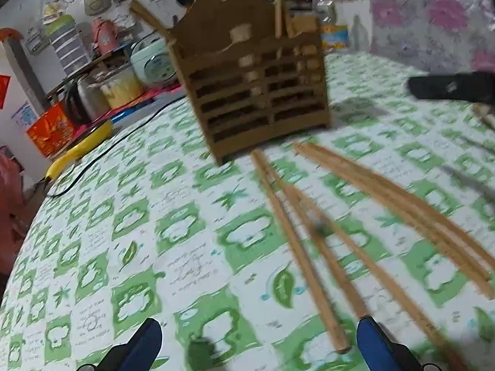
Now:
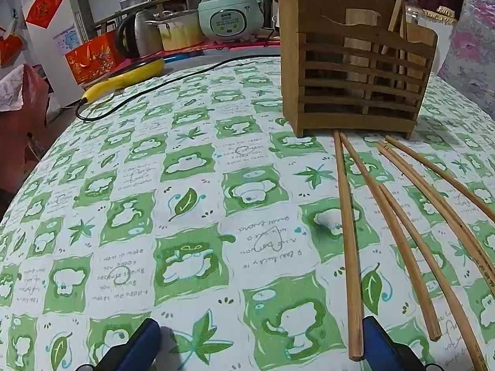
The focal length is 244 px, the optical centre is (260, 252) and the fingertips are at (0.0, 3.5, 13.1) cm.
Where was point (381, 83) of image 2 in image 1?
[277, 87]
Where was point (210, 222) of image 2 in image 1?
[147, 265]
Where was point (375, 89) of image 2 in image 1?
[272, 95]
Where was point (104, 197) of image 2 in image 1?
[74, 264]
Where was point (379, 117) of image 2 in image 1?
[288, 119]
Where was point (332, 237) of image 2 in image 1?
[243, 249]
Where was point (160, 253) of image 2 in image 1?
[115, 299]
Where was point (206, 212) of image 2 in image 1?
[144, 258]
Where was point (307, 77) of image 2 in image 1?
[205, 112]
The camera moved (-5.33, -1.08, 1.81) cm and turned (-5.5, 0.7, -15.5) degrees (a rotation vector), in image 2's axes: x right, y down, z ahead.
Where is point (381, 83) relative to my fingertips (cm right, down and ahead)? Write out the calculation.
Match in image 1: (277, 87)
Lens distortion: too large to triangulate
Depth ~ 16.4 cm
Right of the camera ~ 11.2 cm
Down from the camera ~ -15.7 cm
Offset = (right, down, depth) - fingertips = (11.2, -15.7, 16.4) - (0.0, 3.5, 13.1) = (11.2, -19.2, 3.3) cm
Is that point where the fingertips would close? no
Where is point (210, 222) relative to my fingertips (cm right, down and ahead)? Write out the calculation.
Match in image 1: (147, 265)
Lens distortion: too large to triangulate
Depth ~ 15.0 cm
Right of the camera = (x - centre x) * depth / focal length = (210 - 260) * 15.0 / 244 = -3.1 cm
Down from the camera = (y - centre y) * depth / focal length = (222 - 252) * 15.0 / 244 = -1.8 cm
Offset = (right, down, depth) - fingertips = (-3.1, -1.8, 15.0) - (0.0, 3.5, 13.1) = (-3.1, -5.3, 1.9) cm
Is that point where the fingertips would close? no
